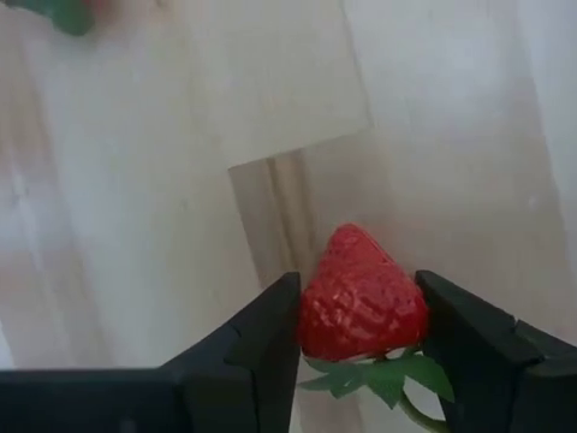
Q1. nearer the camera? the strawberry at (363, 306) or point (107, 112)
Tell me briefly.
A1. The nearer one is the strawberry at (363, 306).

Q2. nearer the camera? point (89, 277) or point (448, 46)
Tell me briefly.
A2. The nearer one is point (448, 46).

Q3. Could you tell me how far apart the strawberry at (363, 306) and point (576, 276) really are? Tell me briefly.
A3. I'd say 7.3 cm.

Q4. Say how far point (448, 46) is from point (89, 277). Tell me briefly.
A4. Looks like 13.0 cm.

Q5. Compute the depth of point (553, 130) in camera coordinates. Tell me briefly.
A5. Roughly 10.5 cm from the viewpoint.

